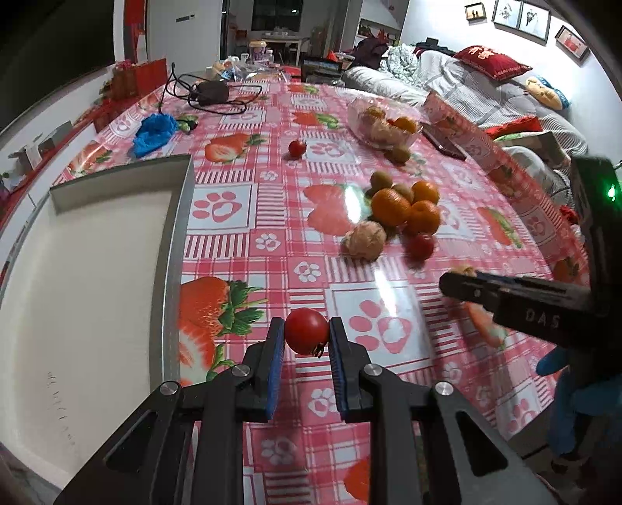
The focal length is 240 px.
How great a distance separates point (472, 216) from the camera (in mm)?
262

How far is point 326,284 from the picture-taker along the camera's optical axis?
6.80 inches

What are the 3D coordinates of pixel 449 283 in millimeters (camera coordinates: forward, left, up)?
(154, -107, -14)

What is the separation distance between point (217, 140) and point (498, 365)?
1.358 feet

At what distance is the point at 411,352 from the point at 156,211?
247 millimetres

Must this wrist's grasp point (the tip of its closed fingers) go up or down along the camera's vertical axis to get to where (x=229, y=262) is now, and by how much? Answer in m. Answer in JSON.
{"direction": "up", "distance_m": 0.036}

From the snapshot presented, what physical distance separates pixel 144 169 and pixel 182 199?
86mm

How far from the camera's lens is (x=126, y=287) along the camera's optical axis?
0.143 meters

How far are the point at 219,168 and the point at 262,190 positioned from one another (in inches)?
2.77

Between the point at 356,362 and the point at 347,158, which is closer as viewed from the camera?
the point at 356,362

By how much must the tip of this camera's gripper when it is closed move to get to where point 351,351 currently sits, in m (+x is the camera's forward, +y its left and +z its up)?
(-0.039, -0.019, 0.000)

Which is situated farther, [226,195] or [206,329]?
[226,195]

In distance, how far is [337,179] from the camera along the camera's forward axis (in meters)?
0.253

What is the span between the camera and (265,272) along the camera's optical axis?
172 millimetres

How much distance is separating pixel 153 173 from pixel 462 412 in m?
0.287

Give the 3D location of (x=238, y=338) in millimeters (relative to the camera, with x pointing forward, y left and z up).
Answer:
(141, 41, -46)

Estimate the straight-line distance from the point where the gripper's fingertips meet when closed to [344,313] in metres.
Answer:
0.041

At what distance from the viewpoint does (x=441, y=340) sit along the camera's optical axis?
154mm

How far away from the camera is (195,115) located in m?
0.342

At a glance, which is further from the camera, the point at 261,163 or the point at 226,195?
the point at 261,163

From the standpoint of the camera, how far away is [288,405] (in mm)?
120

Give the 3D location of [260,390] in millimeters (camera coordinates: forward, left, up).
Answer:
(71, 15, -42)

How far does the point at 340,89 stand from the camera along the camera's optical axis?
0.540 m

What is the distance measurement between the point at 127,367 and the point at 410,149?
46.3 centimetres

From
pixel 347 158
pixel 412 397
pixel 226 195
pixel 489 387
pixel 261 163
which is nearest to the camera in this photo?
pixel 412 397

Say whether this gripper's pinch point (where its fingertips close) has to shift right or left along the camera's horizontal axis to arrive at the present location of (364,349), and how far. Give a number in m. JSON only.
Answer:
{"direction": "right", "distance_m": 0.025}

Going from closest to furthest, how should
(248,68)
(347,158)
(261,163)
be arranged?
(261,163) → (347,158) → (248,68)
